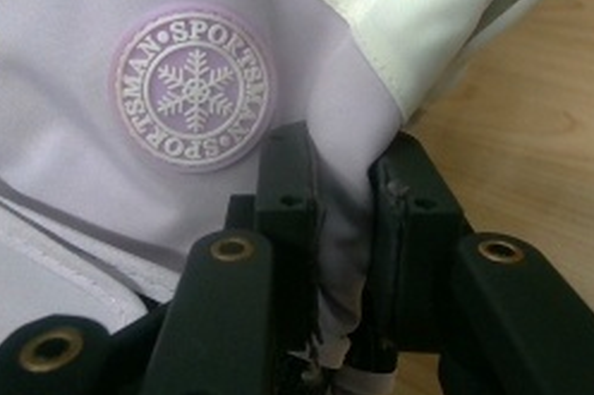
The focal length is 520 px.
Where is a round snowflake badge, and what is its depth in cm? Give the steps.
Location: (190, 82)
Endpoints: (158, 18), (230, 161)
Apparent size = √((230 - 158)² + (161 - 18)²) = 160 px
True size ≈ 2.8 cm
Depth = focal length · true size / apparent size = 520 · 2.8 / 160 = 9.1 cm
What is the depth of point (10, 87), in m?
0.092
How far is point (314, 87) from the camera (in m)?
0.097
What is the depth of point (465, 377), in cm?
7.2
